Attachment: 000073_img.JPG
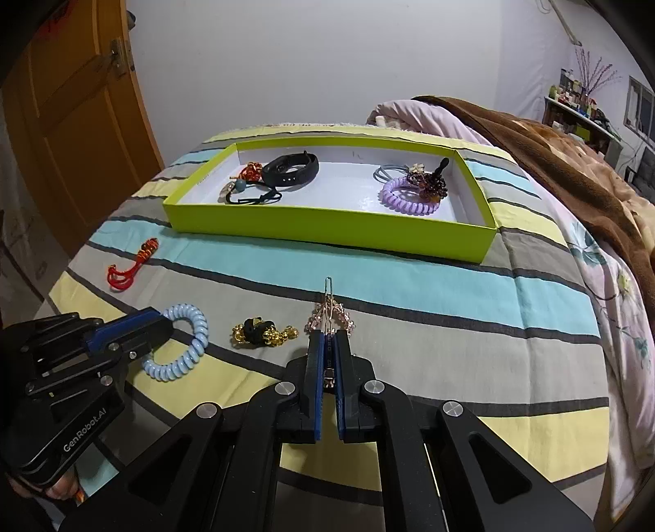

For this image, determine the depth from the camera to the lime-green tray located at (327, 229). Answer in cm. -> 17.1cm
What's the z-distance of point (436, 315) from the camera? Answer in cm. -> 14.0cm
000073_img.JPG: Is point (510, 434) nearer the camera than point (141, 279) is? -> yes
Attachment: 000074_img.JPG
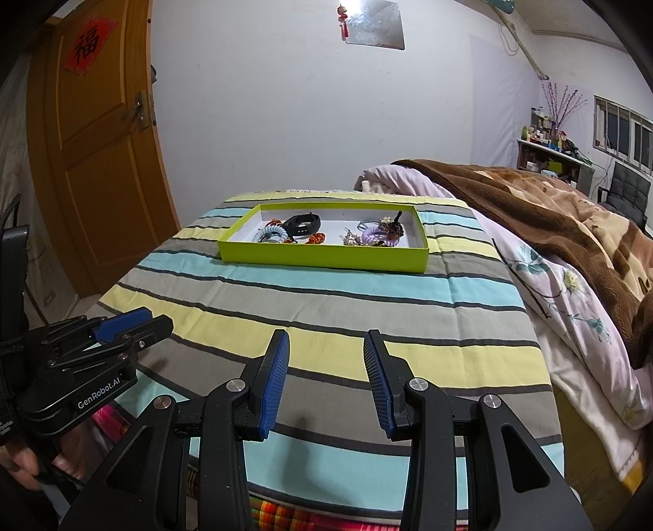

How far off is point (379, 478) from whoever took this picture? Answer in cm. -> 11.5cm
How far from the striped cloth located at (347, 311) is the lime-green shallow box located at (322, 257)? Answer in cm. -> 8.2cm
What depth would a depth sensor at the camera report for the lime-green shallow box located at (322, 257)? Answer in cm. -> 30.2cm
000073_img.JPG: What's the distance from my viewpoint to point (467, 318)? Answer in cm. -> 13.5cm
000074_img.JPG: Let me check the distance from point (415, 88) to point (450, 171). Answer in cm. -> 98.7cm
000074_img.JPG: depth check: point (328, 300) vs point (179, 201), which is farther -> point (179, 201)
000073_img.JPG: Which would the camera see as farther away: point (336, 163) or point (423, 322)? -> point (336, 163)
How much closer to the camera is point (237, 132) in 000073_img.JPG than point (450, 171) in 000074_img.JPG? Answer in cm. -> 26.8cm
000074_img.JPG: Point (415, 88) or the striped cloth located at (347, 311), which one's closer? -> the striped cloth located at (347, 311)
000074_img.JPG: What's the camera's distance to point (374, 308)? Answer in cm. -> 24.7cm
